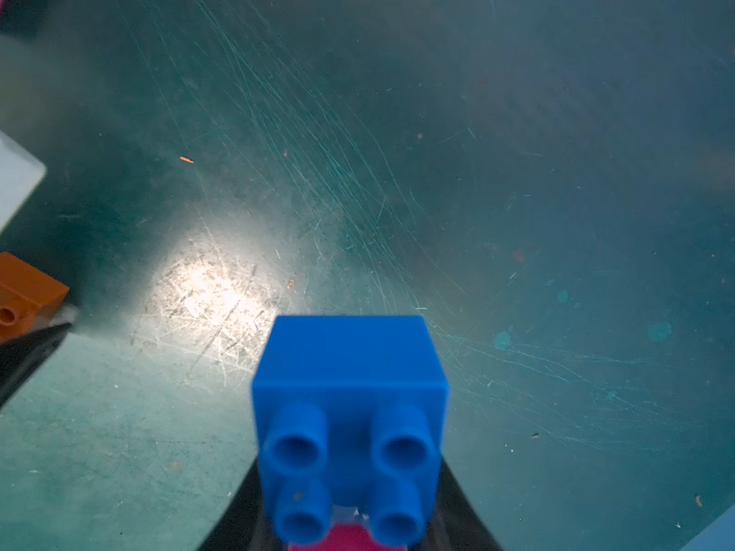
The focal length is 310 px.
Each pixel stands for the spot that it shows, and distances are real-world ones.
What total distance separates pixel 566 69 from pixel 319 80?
12.5cm

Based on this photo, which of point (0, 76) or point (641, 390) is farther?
point (641, 390)

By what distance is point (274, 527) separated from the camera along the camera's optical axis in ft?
0.22

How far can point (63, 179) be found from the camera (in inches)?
5.08

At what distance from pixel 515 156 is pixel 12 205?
0.666ft

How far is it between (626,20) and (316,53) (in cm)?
15.5

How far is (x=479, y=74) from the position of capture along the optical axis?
0.16m

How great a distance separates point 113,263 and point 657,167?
1.002ft

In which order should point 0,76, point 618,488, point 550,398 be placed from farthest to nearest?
point 618,488 → point 550,398 → point 0,76

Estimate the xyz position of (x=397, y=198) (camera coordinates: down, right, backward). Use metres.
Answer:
(-0.039, 0.015, -0.167)

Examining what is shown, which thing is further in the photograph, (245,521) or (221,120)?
(221,120)

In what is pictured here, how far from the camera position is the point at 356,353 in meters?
0.07

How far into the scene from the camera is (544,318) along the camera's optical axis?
0.703 feet

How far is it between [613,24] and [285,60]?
16.2 cm

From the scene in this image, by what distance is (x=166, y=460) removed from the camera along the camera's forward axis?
190 mm

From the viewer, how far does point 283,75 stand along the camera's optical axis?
0.14m

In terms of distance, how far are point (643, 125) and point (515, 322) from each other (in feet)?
0.40

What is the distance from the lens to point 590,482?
0.28 metres

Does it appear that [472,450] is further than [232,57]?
Yes

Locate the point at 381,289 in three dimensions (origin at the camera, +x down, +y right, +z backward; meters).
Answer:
(0.007, 0.007, -0.182)

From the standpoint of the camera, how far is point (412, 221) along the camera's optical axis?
0.17 meters

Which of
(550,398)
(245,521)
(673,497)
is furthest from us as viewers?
(673,497)

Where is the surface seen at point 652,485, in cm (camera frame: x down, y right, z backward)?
(17.2, 24.8, -30.2)
